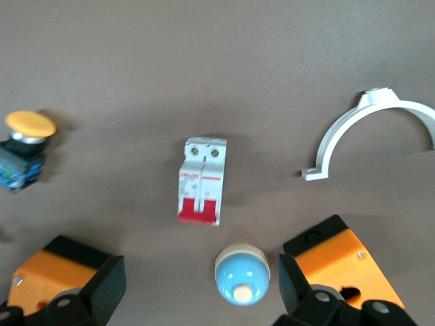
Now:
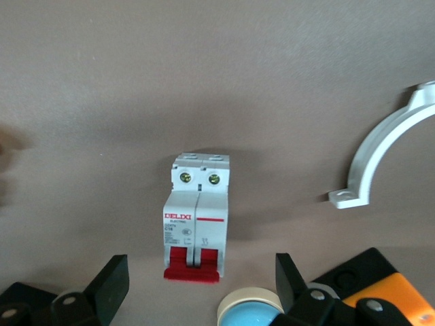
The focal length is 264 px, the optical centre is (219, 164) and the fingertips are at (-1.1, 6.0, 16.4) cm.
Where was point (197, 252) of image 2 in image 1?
[201, 202]
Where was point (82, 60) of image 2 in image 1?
[122, 65]
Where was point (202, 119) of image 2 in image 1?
[208, 111]
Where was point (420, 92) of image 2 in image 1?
[366, 96]
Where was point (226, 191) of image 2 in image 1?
[223, 162]
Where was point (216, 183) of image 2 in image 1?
[216, 155]
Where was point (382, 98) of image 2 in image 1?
[340, 99]
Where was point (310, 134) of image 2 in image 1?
[288, 125]
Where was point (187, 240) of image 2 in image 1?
[195, 192]
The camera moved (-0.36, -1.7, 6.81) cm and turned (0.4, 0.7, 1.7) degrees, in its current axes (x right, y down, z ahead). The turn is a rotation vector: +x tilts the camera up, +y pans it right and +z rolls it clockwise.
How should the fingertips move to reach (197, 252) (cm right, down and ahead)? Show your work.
Same point in image 1: (201, 202)
Lens distortion: small
Corrected for the turn = (201, 202) rotated by (-0.4, -0.7, -1.7) degrees = (199, 204)
Disparity in y = 204 - 252 = -48 px
Pixels from centre = 204 - 164 = 40 px
Depth = (focal length × move down - pixels from centre × move ahead) / disparity = (264 × (-1.7) - 40 × 6.81) / (-48) = (-448.8 - 272.4) / (-48) = -721.2 / (-48) = 15.0 cm
Right of the camera = (x - centre x) × depth / focal length = (197 - 219) × 15.0 / 264 = -1.2 cm
Down from the camera = (y - centre y) × depth / focal length = (252 - 164) × 15.0 / 264 = 5.0 cm
From the fingertips = (right, down, depth) - fingertips = (-1.2, 5.0, 15.0) - (-1.1, 6.0, 16.4) = (-0.1, -1.0, -1.4) cm
Between the fingers? maybe
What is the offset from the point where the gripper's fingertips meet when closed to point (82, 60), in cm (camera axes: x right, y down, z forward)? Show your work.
Same point in image 1: (122, 65)
Lens distortion: small
Corrected for the turn = (122, 65) rotated by (-0.4, -0.7, -1.7) degrees = (116, 70)
Disparity in x = 116 - 82 = 34 px
Pixels from centre = 116 - 219 = -103 px
Depth = (focal length × move right - pixels from centre × move ahead) / disparity = (264 × (-0.36) - (-103) × 6.81) / 34 = (-95.04 - (-701.43)) / 34 = 606.39 / 34 = 17.8 cm
Right of the camera = (x - centre x) × depth / focal length = (82 - 219) × 17.8 / 264 = -9.2 cm
Down from the camera = (y - centre y) × depth / focal length = (60 - 164) × 17.8 / 264 = -7.0 cm
From the fingertips = (right, down, depth) - fingertips = (-9.2, -7.0, 17.8) - (-1.1, 6.0, 16.4) = (-8.1, -13.0, 1.4) cm
Between the fingers? no
